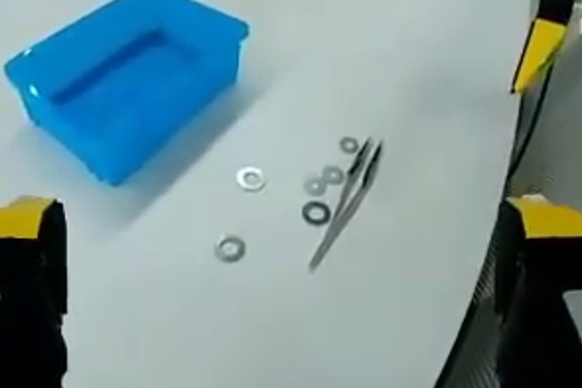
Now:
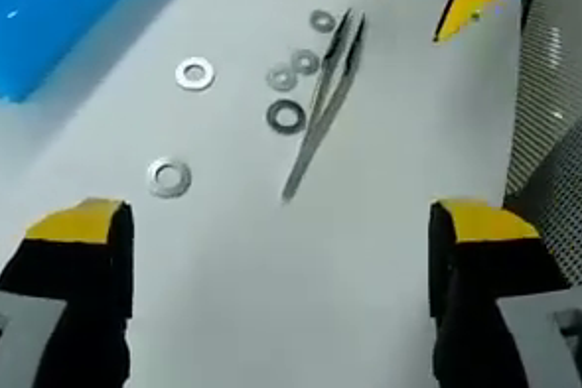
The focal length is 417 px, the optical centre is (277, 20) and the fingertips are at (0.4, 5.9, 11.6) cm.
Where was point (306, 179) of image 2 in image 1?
[329, 254]
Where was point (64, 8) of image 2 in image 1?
[156, 122]
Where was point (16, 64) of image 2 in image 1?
[115, 156]
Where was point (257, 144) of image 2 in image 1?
[294, 231]
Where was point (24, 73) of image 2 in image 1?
[121, 164]
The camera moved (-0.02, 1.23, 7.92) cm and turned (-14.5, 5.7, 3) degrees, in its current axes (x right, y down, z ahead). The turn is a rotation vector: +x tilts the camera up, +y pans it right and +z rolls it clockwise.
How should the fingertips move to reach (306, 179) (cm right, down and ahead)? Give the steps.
Match in image 1: (329, 254)
Lens distortion: too large to triangulate
Depth by eye ≈ 17.7 cm
Right of the camera ≈ 1.3 cm
Down from the camera ≈ 7.1 cm
Offset = (right, down, depth) - fingertips = (1.3, 7.1, 17.7) - (0.4, 5.9, 11.6) = (0.9, 1.2, 6.1) cm
Between the fingers? no
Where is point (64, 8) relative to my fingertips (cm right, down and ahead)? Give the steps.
Match in image 1: (156, 122)
Lens distortion: too large to triangulate
Depth by eye ≈ 19.1 cm
Right of the camera ≈ -10.8 cm
Down from the camera ≈ -0.6 cm
Offset = (right, down, depth) - fingertips = (-10.8, -0.6, 19.1) - (0.4, 5.9, 11.6) = (-11.2, -6.5, 7.5) cm
Between the fingers? no
